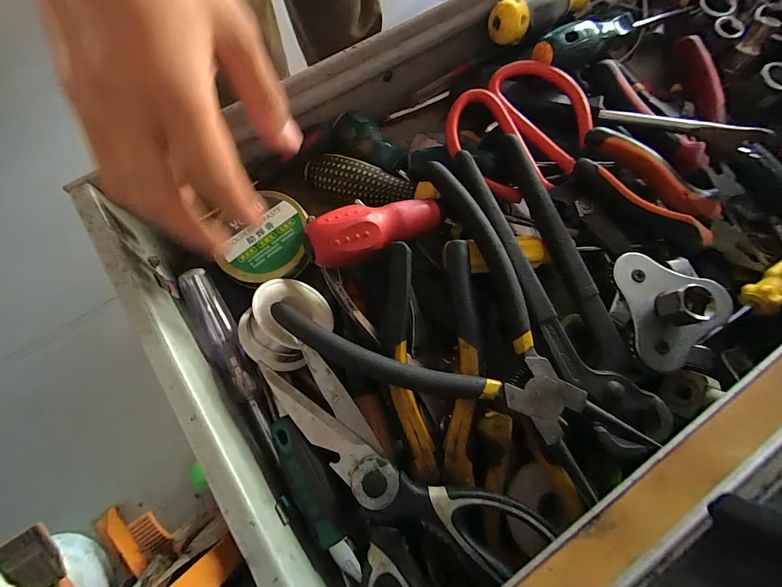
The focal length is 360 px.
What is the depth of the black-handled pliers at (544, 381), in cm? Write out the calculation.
Edges: (389, 246), (562, 445)
Physical size parallel to the image plane ≈ 15.3 cm
Size in pixels = √((562 − 389)² + (445 − 246)²) = 264 px
Distance = focal length × physical size ÷ size in pixels = 360 × 15.3 ÷ 264 = 20.9 cm
